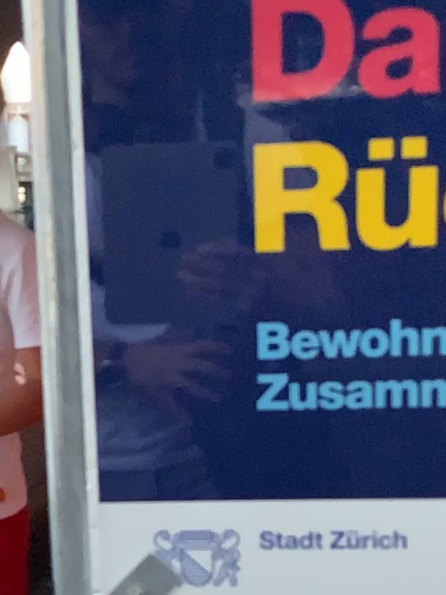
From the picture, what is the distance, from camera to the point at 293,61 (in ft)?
2.50

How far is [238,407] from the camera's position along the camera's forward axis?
31.1 inches

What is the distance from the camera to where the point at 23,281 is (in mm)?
2007

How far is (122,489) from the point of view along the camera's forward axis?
2.61 feet

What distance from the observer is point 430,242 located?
0.77m

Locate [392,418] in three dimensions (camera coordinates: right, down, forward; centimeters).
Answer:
(11, 8, 79)

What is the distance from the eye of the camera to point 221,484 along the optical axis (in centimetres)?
80

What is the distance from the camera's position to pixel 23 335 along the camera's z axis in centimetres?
207

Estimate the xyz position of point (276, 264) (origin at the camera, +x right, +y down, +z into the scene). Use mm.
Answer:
(35, -21, 777)

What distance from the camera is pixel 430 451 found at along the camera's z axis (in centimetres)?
79

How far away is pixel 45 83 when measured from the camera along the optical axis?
770mm
